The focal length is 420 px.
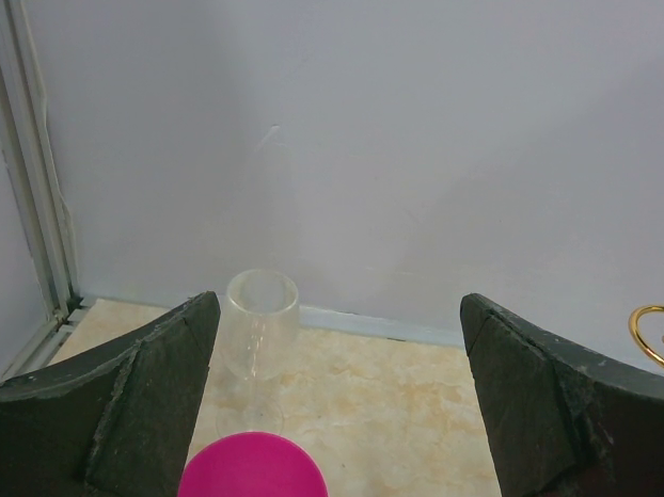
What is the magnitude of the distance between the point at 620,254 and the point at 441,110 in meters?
0.313

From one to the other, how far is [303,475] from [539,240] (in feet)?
1.384

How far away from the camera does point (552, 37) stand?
1.308 ft

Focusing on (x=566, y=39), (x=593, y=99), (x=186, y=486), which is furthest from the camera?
(x=593, y=99)

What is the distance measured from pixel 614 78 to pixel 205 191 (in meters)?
0.459

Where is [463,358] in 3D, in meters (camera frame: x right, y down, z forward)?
(0.180, 0.151, 0.565)

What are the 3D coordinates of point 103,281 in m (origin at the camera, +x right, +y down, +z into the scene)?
(-0.314, 0.045, 0.572)

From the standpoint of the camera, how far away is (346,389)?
1.610 ft

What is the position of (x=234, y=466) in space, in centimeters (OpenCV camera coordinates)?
(-5.8, 13.0, 24.7)

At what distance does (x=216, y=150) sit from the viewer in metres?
0.474

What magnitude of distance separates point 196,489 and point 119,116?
390 millimetres

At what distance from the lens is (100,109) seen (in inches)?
17.75

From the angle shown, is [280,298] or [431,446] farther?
[431,446]

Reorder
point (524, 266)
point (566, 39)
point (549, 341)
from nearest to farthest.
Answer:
1. point (549, 341)
2. point (566, 39)
3. point (524, 266)

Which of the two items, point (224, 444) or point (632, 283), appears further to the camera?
point (632, 283)

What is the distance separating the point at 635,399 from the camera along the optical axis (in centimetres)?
6.0

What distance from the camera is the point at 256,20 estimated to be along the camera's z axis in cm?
40.1

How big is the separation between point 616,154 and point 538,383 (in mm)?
478

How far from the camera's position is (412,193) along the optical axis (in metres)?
0.495

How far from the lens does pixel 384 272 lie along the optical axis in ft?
1.836

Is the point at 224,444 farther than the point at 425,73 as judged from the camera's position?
No

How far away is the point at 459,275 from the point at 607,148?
22.5cm

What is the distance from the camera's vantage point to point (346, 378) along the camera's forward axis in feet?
1.656
